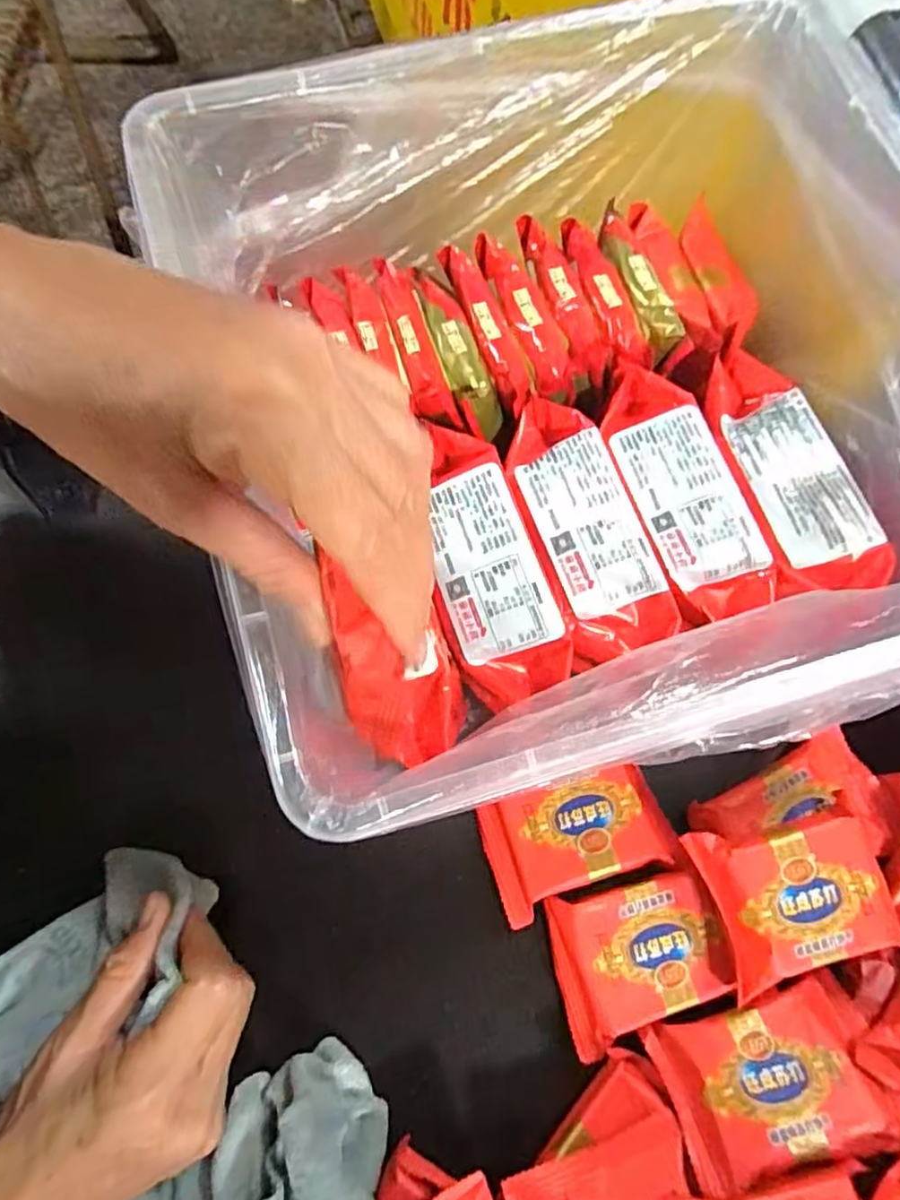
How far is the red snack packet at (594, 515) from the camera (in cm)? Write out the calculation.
Edge pixels: (536, 396), (629, 652)
Actual span ≈ 12.7 cm
Span in the image = sqrt((629 - 536)^2 + (652 - 396)^2) = 272 px
Focal length ≈ 660 px
Distance = focal length * actual span / span in the image = 660 * 12.7 / 272 = 30.8 cm
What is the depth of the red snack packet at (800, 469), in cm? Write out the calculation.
Edge pixels: (736, 342), (837, 590)
Actual span ≈ 12.8 cm
Span in the image = sqrt((837 - 736)^2 + (590 - 342)^2) = 268 px
Distance = focal length * actual span / span in the image = 660 * 12.8 / 268 = 31.5 cm
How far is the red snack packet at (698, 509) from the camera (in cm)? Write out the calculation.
Edge pixels: (625, 362), (740, 613)
Actual span ≈ 13.2 cm
Span in the image = sqrt((740 - 625)^2 + (613 - 362)^2) = 276 px
Distance = focal length * actual span / span in the image = 660 * 13.2 / 276 = 31.6 cm
